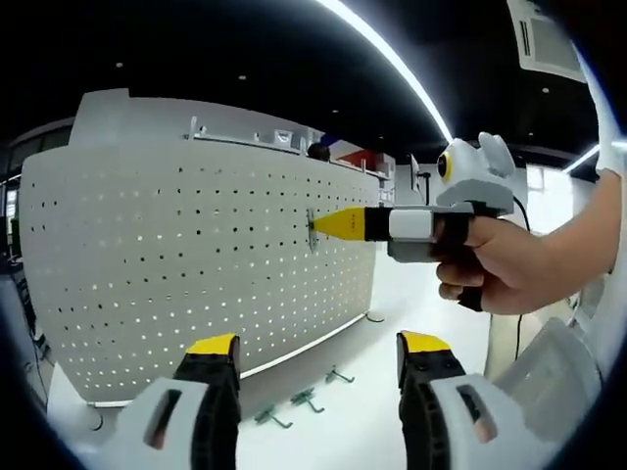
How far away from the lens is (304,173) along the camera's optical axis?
1.085 feet

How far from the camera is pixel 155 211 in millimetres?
183

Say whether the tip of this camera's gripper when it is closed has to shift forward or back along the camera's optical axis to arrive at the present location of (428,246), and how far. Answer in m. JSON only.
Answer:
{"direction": "forward", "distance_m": 0.025}

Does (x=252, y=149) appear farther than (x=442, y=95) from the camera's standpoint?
No

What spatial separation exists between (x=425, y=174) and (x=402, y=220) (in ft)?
7.376

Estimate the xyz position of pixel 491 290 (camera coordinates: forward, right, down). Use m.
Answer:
(0.132, 0.156, 0.045)

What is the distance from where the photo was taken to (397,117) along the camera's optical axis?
121.25 inches

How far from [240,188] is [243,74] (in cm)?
261.5

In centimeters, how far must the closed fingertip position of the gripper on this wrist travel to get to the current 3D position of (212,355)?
6.7

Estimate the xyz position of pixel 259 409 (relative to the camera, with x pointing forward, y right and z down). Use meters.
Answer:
(0.224, -0.087, 0.255)

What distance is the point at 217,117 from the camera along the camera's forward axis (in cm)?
226.1

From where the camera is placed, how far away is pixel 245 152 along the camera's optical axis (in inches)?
9.99

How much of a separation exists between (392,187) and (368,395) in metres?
5.186

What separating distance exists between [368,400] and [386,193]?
485.6 centimetres

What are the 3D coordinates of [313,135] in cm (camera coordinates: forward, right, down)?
(287.7, -4.6, -158.4)

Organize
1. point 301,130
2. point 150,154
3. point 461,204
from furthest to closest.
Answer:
point 301,130 > point 150,154 > point 461,204

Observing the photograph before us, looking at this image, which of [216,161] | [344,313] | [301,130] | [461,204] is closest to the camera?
[461,204]

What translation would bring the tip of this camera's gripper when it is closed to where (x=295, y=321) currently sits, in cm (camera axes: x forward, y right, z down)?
(23.7, -3.7, 10.1)

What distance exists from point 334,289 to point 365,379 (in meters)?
0.199

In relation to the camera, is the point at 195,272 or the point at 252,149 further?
the point at 252,149

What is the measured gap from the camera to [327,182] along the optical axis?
1.223ft

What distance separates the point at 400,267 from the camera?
1.016 metres

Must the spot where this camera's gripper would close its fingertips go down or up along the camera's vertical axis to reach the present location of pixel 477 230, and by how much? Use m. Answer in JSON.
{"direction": "up", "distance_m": 0.057}

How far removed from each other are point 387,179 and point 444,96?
8.349 feet

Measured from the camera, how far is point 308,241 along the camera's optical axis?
0.358 meters

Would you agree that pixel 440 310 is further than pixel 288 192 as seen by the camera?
Yes

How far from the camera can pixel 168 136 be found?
6.100 ft
